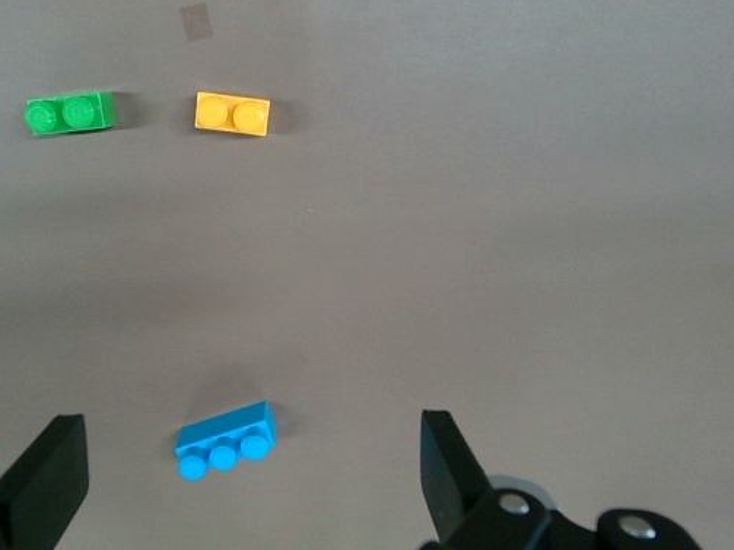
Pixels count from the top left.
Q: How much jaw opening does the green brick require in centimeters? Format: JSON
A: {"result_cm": 3.1}
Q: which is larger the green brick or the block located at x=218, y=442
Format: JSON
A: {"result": "block"}
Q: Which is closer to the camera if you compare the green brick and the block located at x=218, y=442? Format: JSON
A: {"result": "green brick"}
